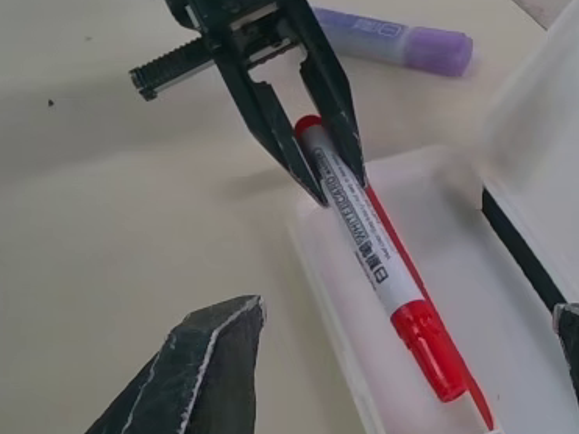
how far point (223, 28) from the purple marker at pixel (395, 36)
Approximately 14.2cm.
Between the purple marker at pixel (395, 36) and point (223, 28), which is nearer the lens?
Closer: point (223, 28)
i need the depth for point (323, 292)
It's 25.0cm away.
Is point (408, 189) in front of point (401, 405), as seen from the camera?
no
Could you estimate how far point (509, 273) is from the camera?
Estimated at 24.5cm.
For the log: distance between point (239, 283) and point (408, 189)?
That's roughly 8.8cm.
